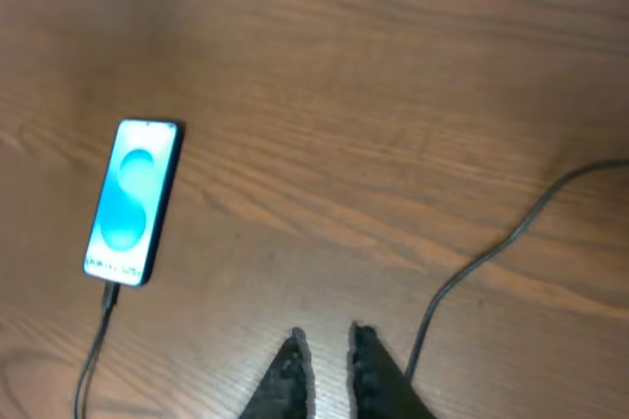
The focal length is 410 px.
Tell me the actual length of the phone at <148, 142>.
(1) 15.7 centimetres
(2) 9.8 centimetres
(1)
